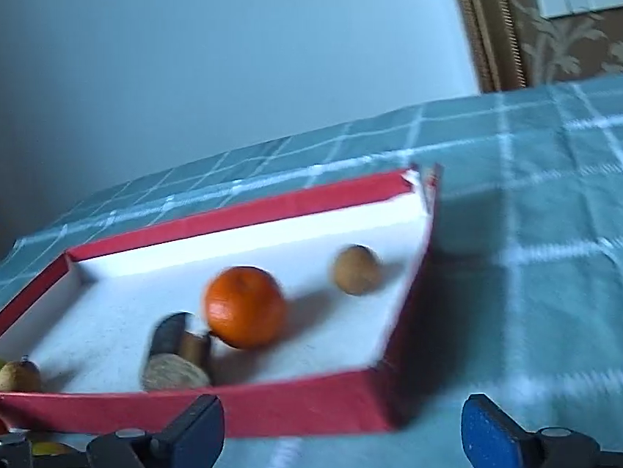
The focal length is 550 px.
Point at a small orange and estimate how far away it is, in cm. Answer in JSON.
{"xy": [245, 306], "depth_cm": 27.3}
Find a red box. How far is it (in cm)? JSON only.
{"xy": [331, 379], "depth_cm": 19.5}
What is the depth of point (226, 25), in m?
0.832
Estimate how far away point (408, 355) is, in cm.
24.6
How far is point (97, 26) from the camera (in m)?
0.823
